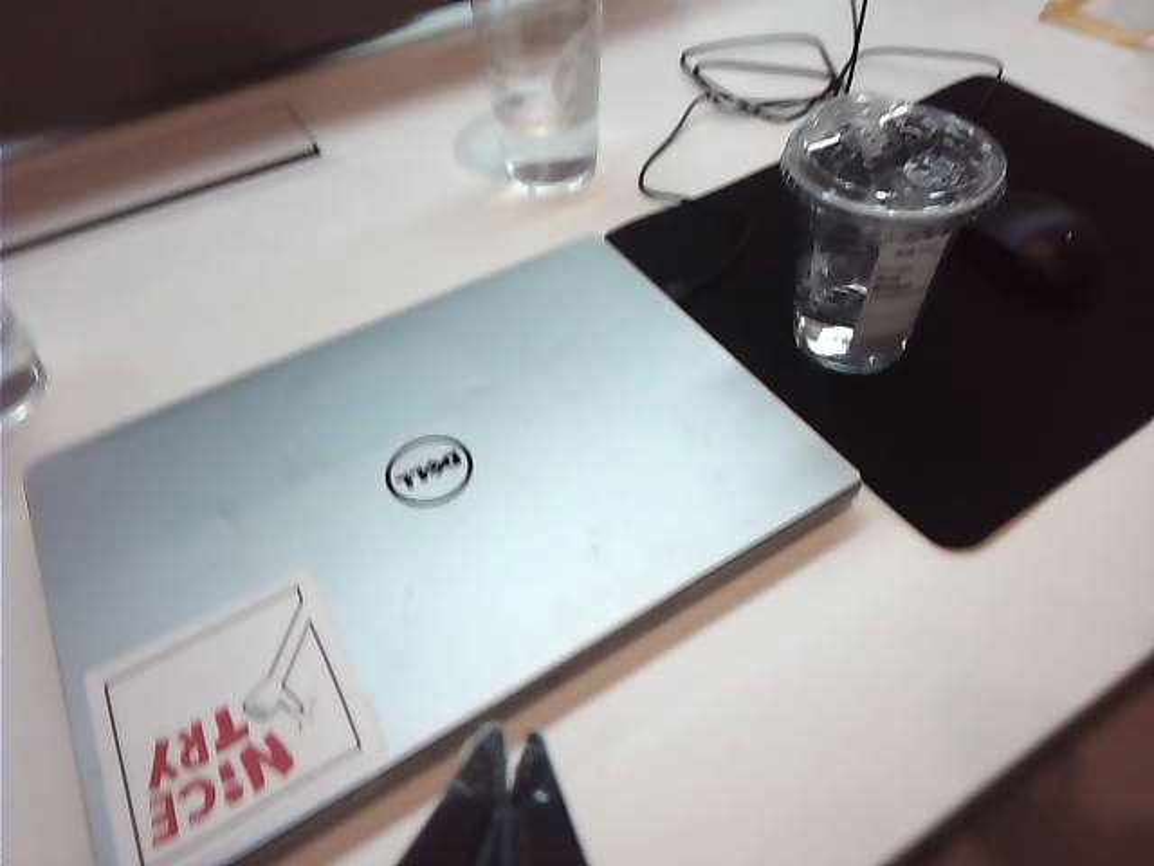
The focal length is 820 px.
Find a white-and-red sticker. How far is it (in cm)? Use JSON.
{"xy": [224, 733], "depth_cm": 30.0}
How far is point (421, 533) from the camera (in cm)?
35.4
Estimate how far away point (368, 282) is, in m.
0.507
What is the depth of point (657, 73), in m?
0.670
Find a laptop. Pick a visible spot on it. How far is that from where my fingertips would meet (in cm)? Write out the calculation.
Where the fingertips would meet: at (512, 763), depth ≈ 9.5 cm
Laptop: at (433, 524), depth ≈ 35.7 cm
Ahead = object depth − fingertip depth = 35.7 − 9.5 = 26.2 cm
Right of the fingertips ≈ -6.0 cm
Down from the fingertips ≈ 0.1 cm
Straight-line distance = √(ahead² + right² + down²) = √(26.2² + (-6.0)² + 0.1²) = 26.9 cm
